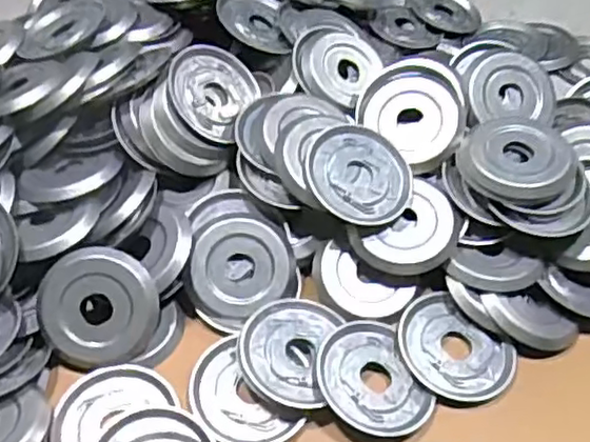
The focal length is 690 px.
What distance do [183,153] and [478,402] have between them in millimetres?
291

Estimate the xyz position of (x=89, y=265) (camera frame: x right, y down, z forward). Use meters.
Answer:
(-0.149, 0.032, 0.495)

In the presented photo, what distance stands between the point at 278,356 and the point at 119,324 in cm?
11.6

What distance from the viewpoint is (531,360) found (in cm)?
51.6

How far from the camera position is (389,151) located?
0.561m

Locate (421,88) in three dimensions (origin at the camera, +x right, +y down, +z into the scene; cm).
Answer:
(10.5, -11.0, 57.4)

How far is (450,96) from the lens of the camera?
0.566 metres

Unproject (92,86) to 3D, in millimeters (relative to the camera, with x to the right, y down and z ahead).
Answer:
(-166, -110, 563)

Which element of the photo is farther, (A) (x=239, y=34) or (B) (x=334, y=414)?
(A) (x=239, y=34)

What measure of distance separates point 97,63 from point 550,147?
0.372 meters

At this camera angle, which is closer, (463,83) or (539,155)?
(539,155)

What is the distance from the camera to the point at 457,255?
0.540 metres

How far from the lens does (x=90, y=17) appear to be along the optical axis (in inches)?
24.64

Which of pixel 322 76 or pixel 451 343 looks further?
pixel 322 76

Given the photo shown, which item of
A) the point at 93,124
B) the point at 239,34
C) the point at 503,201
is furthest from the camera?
the point at 239,34

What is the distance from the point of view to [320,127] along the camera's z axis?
1.812 feet

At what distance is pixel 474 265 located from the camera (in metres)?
0.536

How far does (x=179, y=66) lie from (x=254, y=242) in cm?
16.3

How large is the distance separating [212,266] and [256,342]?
0.070 m

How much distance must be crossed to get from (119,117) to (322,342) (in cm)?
24.2

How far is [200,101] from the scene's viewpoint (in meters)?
0.571

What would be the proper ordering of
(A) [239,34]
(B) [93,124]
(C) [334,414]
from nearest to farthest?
(C) [334,414], (B) [93,124], (A) [239,34]

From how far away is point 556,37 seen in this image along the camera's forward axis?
0.792 metres
